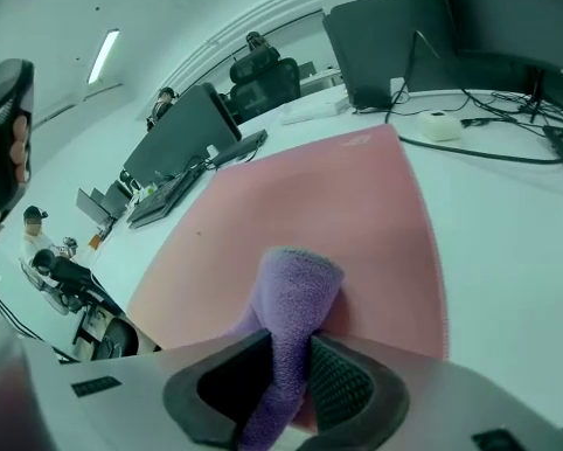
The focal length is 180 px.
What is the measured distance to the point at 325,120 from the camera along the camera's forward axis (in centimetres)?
42.2

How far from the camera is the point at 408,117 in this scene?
0.876 feet

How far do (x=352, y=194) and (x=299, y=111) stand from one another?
0.442 m

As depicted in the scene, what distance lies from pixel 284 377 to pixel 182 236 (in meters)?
0.311

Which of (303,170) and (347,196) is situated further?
(303,170)

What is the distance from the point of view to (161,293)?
0.748 feet

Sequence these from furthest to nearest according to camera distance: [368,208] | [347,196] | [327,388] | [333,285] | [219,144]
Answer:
1. [219,144]
2. [347,196]
3. [368,208]
4. [333,285]
5. [327,388]

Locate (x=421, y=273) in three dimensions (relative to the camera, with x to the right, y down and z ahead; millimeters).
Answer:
(101, 33, 103)

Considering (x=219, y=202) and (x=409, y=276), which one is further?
(x=219, y=202)

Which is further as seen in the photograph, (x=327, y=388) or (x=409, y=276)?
(x=409, y=276)

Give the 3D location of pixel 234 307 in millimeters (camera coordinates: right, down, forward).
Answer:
(-47, 79, 157)

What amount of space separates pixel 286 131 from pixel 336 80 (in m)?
2.753

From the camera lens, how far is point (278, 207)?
0.772ft

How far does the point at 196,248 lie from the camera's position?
0.263 metres

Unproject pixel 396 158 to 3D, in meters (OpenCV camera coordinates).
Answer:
(0.146, -0.090, 0.197)

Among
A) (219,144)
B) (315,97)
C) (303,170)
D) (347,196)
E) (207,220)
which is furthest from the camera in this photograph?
(315,97)

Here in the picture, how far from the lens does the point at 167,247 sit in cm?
32.4

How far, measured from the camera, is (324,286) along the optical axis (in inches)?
3.87

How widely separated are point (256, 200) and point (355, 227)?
16.5 cm

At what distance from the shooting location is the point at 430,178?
0.511 ft

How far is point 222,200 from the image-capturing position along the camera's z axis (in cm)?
33.6

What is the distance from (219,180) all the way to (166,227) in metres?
0.180

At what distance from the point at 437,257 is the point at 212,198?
389 mm
